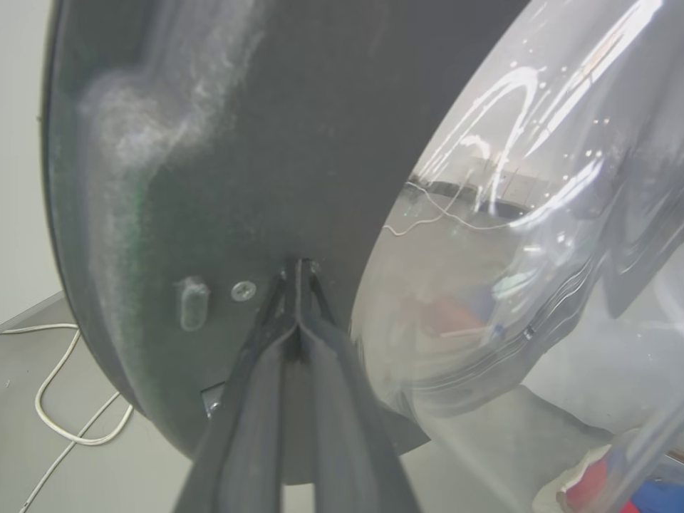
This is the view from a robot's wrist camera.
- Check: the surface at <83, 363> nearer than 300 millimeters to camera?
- no
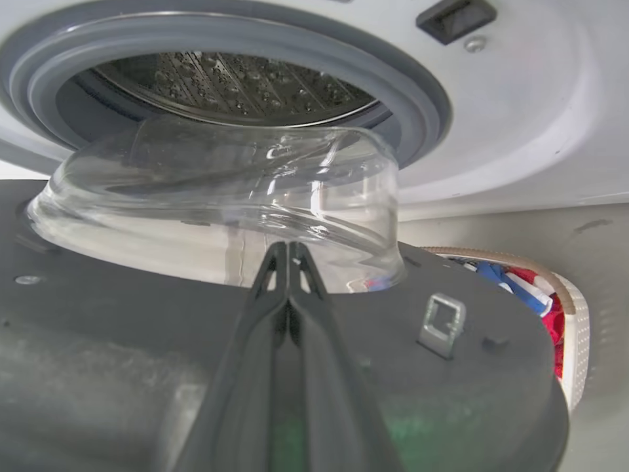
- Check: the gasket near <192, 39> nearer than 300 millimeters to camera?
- yes
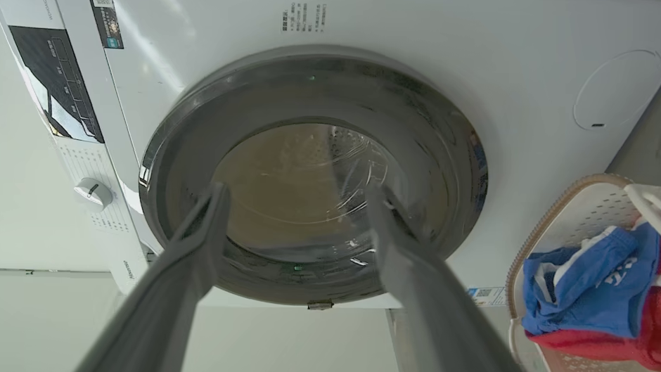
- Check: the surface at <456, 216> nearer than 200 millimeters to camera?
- no
